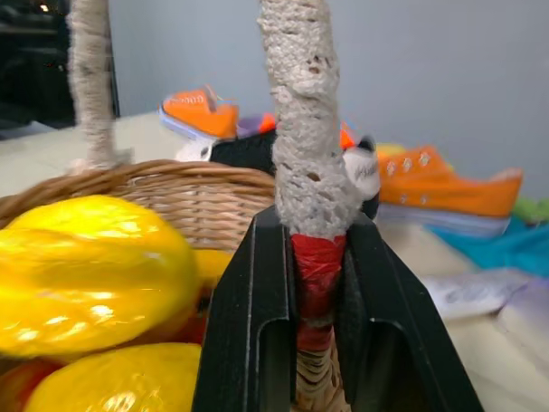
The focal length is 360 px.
Need depth of the spot at pixel <118, 343> from the camera. Answer in cm. 12.6 cm
Is it the case that the spot at pixel <121, 359> lies farther from the camera than the spot at pixel <488, 230>? Return a boolean. False
does the camera sit more than 5.3 cm from the spot at pixel <122, 311>
Return a boolean. True
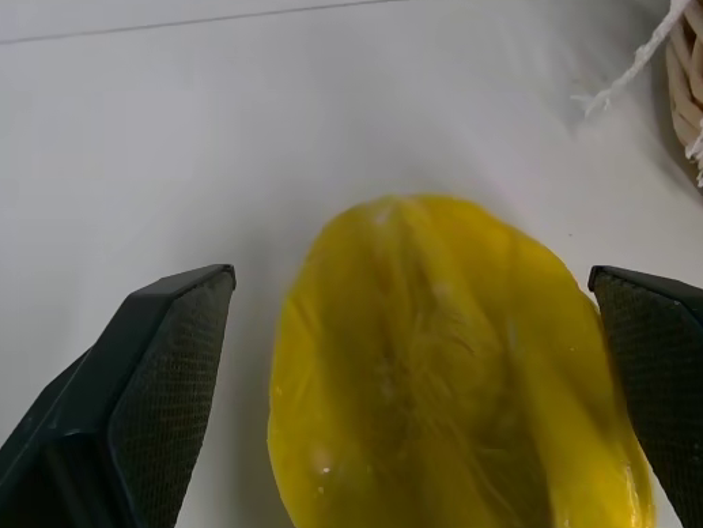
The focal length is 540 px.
Need depth of the spot at pixel <238, 184> from the camera. Answer in cm. 17.5 cm
Is it the case that the spot at pixel <501, 407> lies farther from the camera than the spot at pixel <133, 506>? Return a boolean. True
does the camera sit more than 10 cm from the spot at pixel <435, 181>
Return a boolean. True
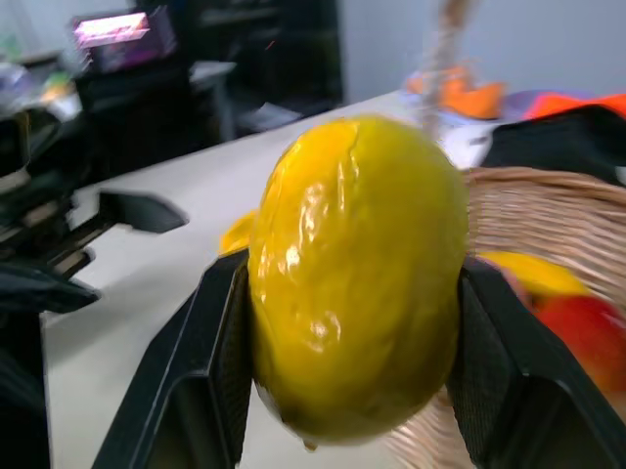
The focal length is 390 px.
Need depth of the spot at pixel <401, 417> from the camera. Answer in cm. 7.4 cm
Is it the case that the spot at pixel <576, 191> lies farther from the camera than the spot at pixel <394, 327>? Return a boolean. True
does the camera sit more than 13 cm from the spot at pixel <330, 421>
Return a boolean. False
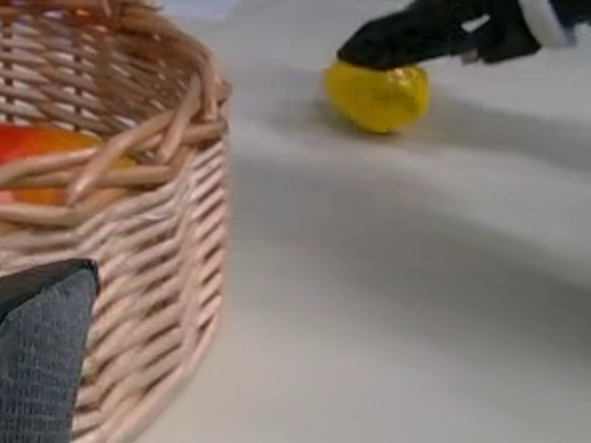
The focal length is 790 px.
Need depth of the spot at pixel <47, 295> from the camera. Answer in cm. 8.6 cm
Is it the case that the spot at pixel <9, 333> lies farther from the camera than the spot at pixel <93, 255>? Return a boolean. False
does the camera sit more than 70 cm from the spot at pixel <37, 25>
Return a boolean. False
